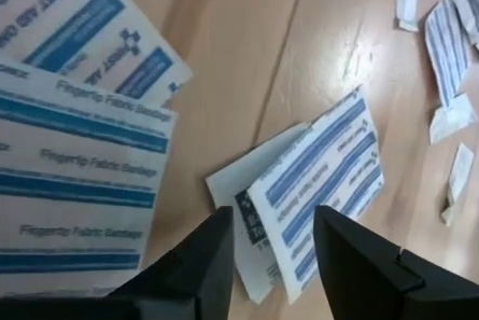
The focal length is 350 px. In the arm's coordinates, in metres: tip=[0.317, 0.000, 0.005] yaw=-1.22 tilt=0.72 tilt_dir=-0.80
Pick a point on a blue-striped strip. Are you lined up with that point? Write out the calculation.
Blue-striped strip: at (290, 178)
Going straight down, the gripper lands at: (252, 216)
Gap right in the image: about 0.020 m
Gap up in the image: about 0.011 m
Image right, in the arm's axes = (cos(yaw), sin(yaw)) = (cos(-1.22), sin(-1.22)) = (0.344, -0.939)
Image up, in the arm's axes = (-sin(yaw), cos(yaw)) = (0.939, 0.344)
Move = gap right * image right + gap up * image up = 0.020 * (0.344, -0.939) + 0.011 * (0.939, 0.344) = (0.017, -0.015) m
Target = tip + move = (0.317, 0.000) + (0.017, -0.015) = (0.334, -0.015) m
Distance to move = sqrt(0.017^2 + (-0.015)^2) = 0.023 m
Lined up (within 0.02 m)? 0.023 >= 0.02, so no
